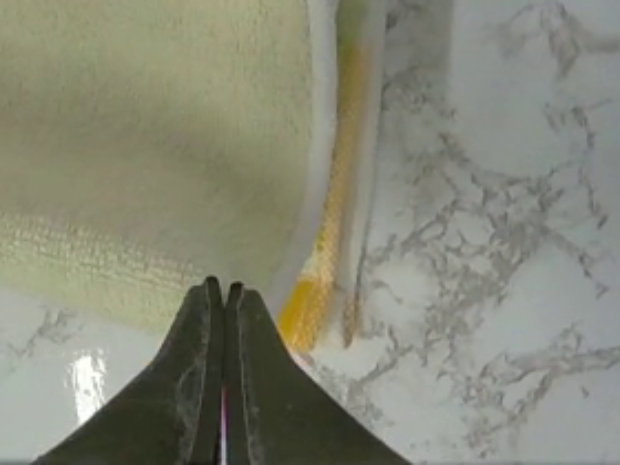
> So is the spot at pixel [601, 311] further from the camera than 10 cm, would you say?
yes
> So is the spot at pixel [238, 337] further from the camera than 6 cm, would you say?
yes
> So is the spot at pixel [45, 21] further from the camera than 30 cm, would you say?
no
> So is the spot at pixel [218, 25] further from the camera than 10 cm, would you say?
yes
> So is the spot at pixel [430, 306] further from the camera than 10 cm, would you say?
yes
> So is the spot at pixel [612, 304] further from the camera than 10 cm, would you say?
yes
